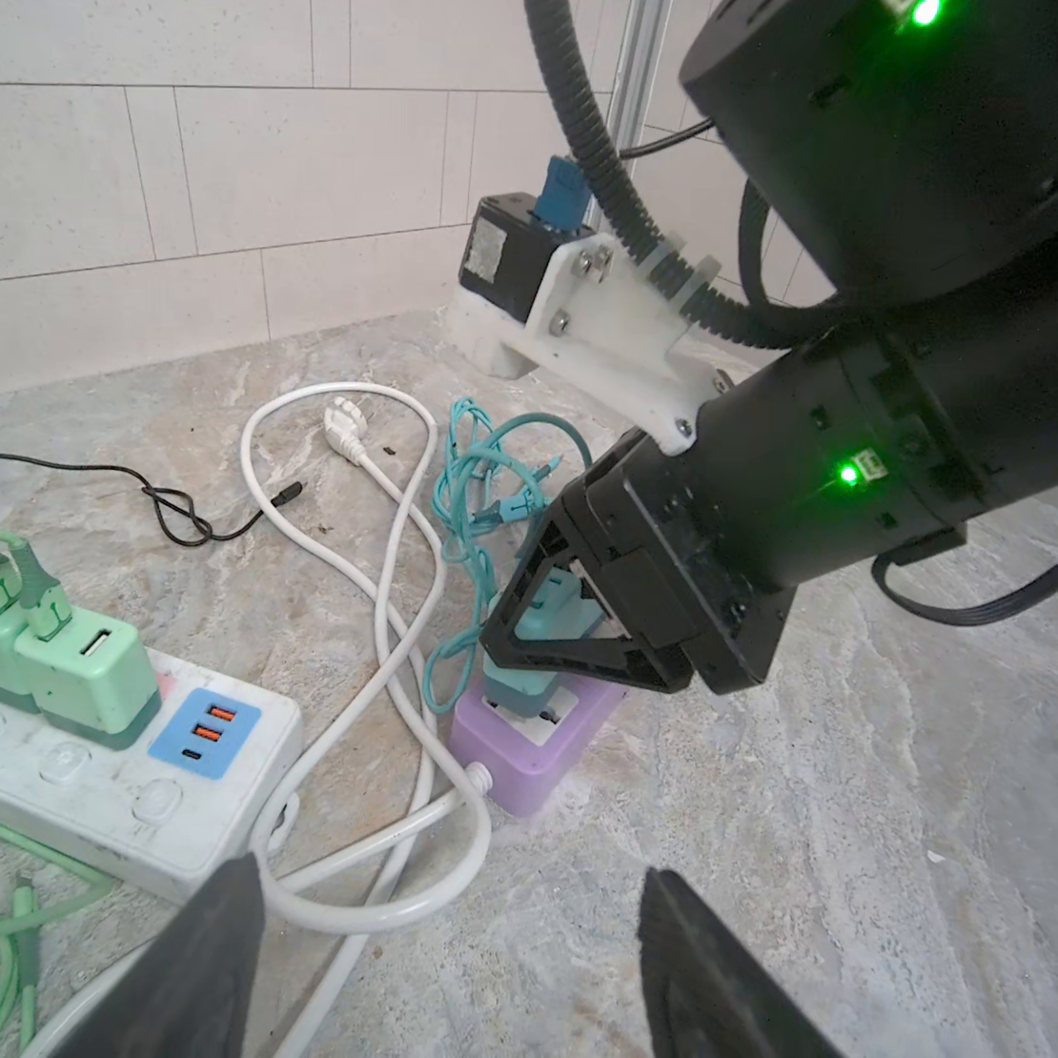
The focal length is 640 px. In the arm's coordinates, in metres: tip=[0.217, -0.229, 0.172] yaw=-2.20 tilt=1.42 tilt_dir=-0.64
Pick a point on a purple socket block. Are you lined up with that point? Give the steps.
Purple socket block: pixel (537, 756)
Where the gripper would land if it went straight down: below the picture
Gap right in the picture ≈ 0.052 m
Gap up in the picture ≈ 0.119 m
Picture right, in the arm's axes = (cos(yaw), sin(yaw)) = (cos(-2.20), sin(-2.20)) = (-0.589, -0.808)
Picture up, in the arm's axes = (-sin(yaw), cos(yaw)) = (0.808, -0.589)
Move = gap right × picture right + gap up × picture up = 0.052 × (-0.589, -0.808) + 0.119 × (0.808, -0.589) = (0.066, -0.112) m
New position = tip + move = (0.217, -0.229) + (0.066, -0.112) = (0.283, -0.341) m
Length of the move = √(0.066² + (-0.112)²) = 0.130 m
Lined up (within 0.02 m)? 0.130 ≥ 0.02, so no
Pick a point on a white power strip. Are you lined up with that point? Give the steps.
White power strip: pixel (77, 786)
Where the gripper would land if it went straight down: below the picture
Gap right in the picture ≈ -0.128 m
Gap up in the picture ≈ 0.098 m
Picture right, in the arm's axes = (cos(yaw), sin(yaw)) = (cos(-2.20), sin(-2.20)) = (-0.589, -0.808)
Picture up, in the arm's axes = (-sin(yaw), cos(yaw)) = (0.808, -0.589)
Move = gap right × picture right + gap up × picture up = -0.128 × (-0.589, -0.808) + 0.098 × (0.808, -0.589) = (0.155, 0.046) m
New position = tip + move = (0.217, -0.229) + (0.155, 0.046) = (0.372, -0.183) m
Length of the move = √(0.155² + 0.046²) = 0.162 m
Lined up (within 0.02 m)? 0.162 ≥ 0.02, so no
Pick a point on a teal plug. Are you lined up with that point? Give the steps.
Teal plug: pixel (529, 681)
Where the gripper would land if it went straight down: below the picture
Gap right in the picture ≈ 0.043 m
Gap up in the picture ≈ 0.125 m
Picture right, in the arm's axes = (cos(yaw), sin(yaw)) = (cos(-2.20), sin(-2.20)) = (-0.589, -0.808)
Picture up, in the arm's axes = (-sin(yaw), cos(yaw)) = (0.808, -0.589)
Move = gap right × picture right + gap up × picture up = 0.043 × (-0.589, -0.808) + 0.125 × (0.808, -0.589) = (0.076, -0.108) m
New position = tip + move = (0.217, -0.229) + (0.076, -0.108) = (0.293, -0.337) m
Length of the move = √(0.076² + (-0.108)²) = 0.132 m
Lined up (within 0.02 m)? 0.132 ≥ 0.02, so no
